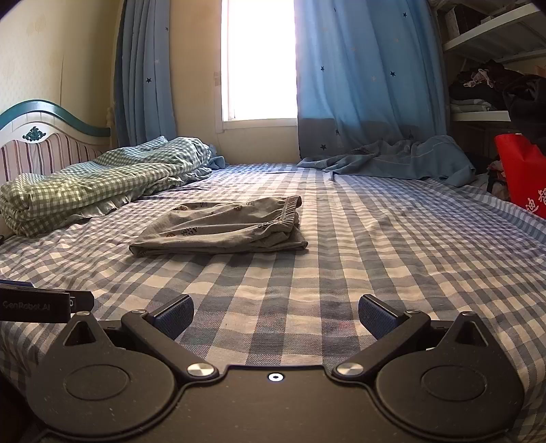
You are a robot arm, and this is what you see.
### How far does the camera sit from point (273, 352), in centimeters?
roughly 19.7 cm

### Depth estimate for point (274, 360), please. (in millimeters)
roughly 189 mm

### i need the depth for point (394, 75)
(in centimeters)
roughly 125.0 cm

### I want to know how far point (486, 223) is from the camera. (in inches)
roughly 19.2 in

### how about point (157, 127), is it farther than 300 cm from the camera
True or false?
false

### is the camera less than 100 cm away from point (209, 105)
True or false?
false

